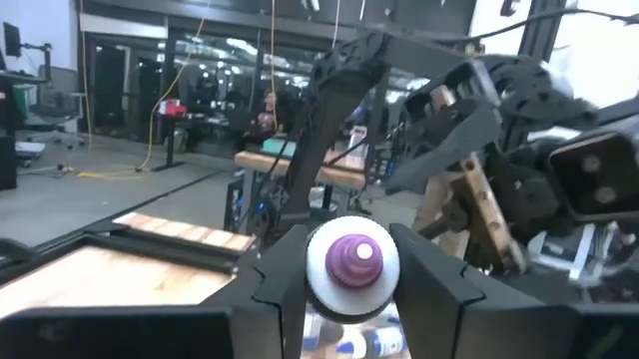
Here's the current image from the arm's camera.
please estimate depth for point <524, 155> 0.19m
From the camera's point of view, is point <181, 128> more than 8m away? Reply YES or NO. NO
Q: distance between point <181, 128> and point <308, 21>? 2.36m
What depth would a depth sensor at the camera report for point <66, 150>? 4.22m
Depth of point <83, 126> from the viewer? 4.59m
Find the distance between point <192, 128> and the camera. 4.72m
How far is point <185, 96> from me, looking through this camera? 4.62m
